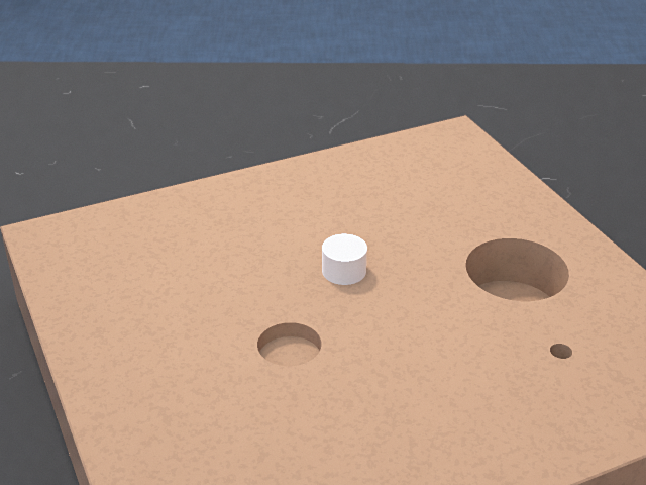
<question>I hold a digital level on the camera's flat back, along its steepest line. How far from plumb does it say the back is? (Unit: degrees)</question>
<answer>37</answer>
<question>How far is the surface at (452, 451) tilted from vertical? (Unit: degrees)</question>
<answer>90</answer>
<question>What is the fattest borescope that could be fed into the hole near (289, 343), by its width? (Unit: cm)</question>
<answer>1.9</answer>
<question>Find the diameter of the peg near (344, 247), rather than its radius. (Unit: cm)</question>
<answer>1.4</answer>
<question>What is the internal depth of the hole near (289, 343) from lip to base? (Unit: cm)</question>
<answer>0.6</answer>
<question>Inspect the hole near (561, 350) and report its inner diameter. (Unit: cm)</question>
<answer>0.7</answer>
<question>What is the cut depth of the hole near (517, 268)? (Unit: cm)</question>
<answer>1.9</answer>
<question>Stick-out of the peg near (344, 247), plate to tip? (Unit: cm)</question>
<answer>1.0</answer>
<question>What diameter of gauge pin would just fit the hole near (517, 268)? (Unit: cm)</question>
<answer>3.4</answer>
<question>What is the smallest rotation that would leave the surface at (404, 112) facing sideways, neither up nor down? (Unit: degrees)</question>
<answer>90</answer>
